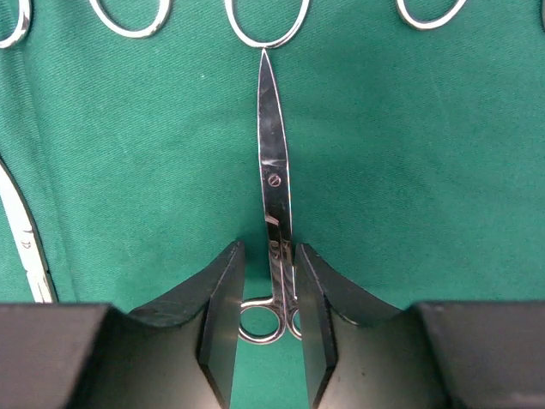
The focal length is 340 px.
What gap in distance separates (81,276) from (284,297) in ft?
0.315

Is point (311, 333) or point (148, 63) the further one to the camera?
point (148, 63)

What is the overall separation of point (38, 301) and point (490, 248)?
0.691 ft

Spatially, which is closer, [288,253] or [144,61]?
[144,61]

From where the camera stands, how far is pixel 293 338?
6.71 inches

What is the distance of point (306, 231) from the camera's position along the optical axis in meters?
0.144

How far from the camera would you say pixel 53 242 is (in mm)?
150

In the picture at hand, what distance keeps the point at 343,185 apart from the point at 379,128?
0.084ft

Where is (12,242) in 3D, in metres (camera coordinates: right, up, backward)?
(-0.118, -0.017, -0.151)

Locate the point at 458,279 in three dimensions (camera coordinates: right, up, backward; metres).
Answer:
(0.084, -0.034, -0.152)

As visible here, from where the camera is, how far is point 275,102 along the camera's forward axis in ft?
0.397

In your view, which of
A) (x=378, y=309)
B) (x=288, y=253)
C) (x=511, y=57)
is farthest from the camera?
(x=288, y=253)

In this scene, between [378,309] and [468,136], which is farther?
[468,136]

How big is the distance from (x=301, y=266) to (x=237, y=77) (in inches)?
2.75

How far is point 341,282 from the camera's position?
0.095 meters

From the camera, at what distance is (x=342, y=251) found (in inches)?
5.81

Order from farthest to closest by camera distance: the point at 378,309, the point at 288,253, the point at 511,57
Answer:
the point at 288,253 > the point at 511,57 > the point at 378,309

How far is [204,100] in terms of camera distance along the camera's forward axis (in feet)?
0.400

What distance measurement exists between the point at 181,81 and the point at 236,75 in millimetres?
20

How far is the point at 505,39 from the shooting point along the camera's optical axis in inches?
4.36

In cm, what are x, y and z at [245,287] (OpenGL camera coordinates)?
(-1.2, -3.9, -15.8)

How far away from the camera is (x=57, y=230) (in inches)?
5.81

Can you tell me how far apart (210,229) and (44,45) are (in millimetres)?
89
